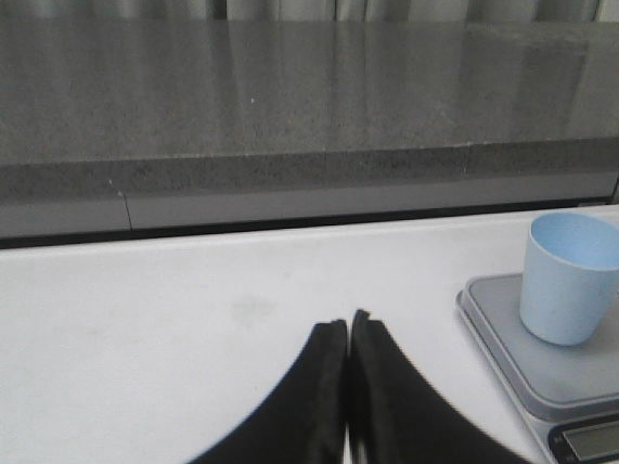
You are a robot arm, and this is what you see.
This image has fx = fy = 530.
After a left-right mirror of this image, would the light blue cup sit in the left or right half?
left
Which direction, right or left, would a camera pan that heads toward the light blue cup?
right
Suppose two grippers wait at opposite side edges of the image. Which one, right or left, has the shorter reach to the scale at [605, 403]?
right
